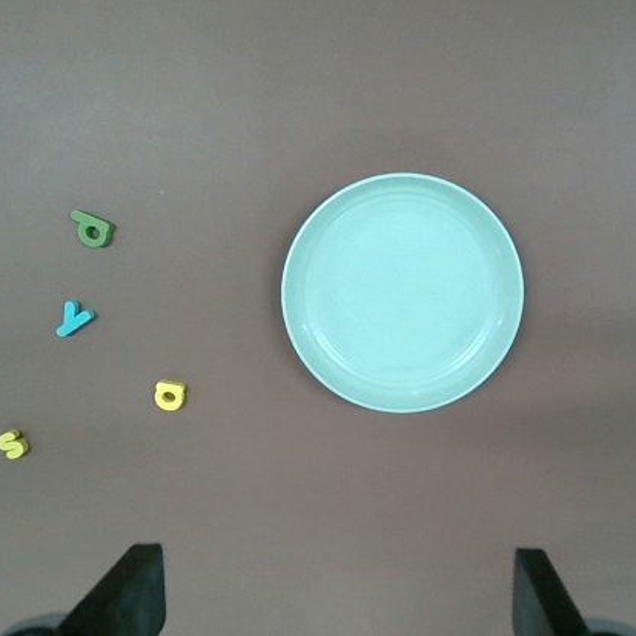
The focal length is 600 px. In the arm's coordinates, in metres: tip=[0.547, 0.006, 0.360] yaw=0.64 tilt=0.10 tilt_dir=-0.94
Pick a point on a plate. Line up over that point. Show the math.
Plate: at (401, 289)
Spot straight below the gripper: (366, 327)
Gap right in the image ≈ 0.030 m
Gap up in the image ≈ 0.032 m
Image right, in the arm's axes = (cos(yaw), sin(yaw)) = (cos(0.64), sin(0.64)) = (0.802, 0.597)
Image up, in the arm's axes = (-sin(yaw), cos(yaw)) = (-0.597, 0.802)
Move = gap right × image right + gap up × image up = 0.030 × (0.802, 0.597) + 0.032 × (-0.597, 0.802) = (0.005, 0.044) m
Goal = tip + move = (0.547, 0.006) + (0.005, 0.044) = (0.552, 0.050) m
Length of the move = √(0.005² + 0.044²) = 0.044 m
Lined up already (within 0.02 m)? 0.044 ≥ 0.02, so no
